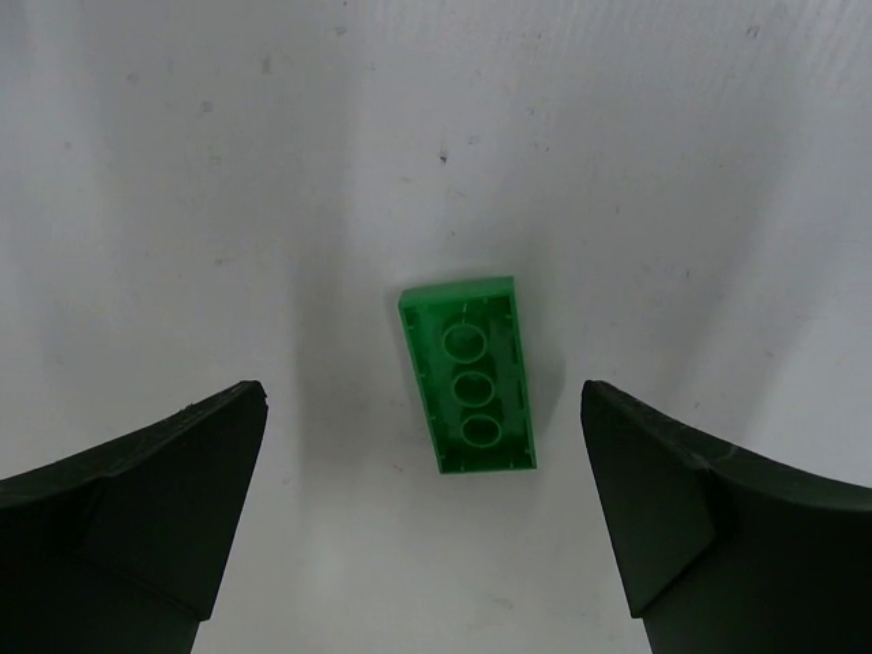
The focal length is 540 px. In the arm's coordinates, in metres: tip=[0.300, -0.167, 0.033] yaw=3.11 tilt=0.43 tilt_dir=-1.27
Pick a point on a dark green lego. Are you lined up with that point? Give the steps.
Dark green lego: pixel (470, 375)
Where the gripper would land: (424, 374)
Gap right in the image: about 0.013 m
Gap up in the image: about -0.002 m
Image right, in the arm's axes = (cos(yaw), sin(yaw)) = (cos(3.11), sin(3.11)) = (-1.000, 0.032)
Image up, in the arm's axes = (-sin(yaw), cos(yaw)) = (-0.032, -1.000)
Move = gap right * image right + gap up * image up = 0.013 * (-1.000, 0.032) + (-0.002) * (-0.032, -1.000) = (-0.013, 0.002) m
Goal = tip + move = (0.300, -0.167) + (-0.013, 0.002) = (0.287, -0.165) m
Distance to move = sqrt((-0.013)^2 + 0.002^2) = 0.013 m
Lined up (within 0.02 m)? 0.013 < 0.02, so yes
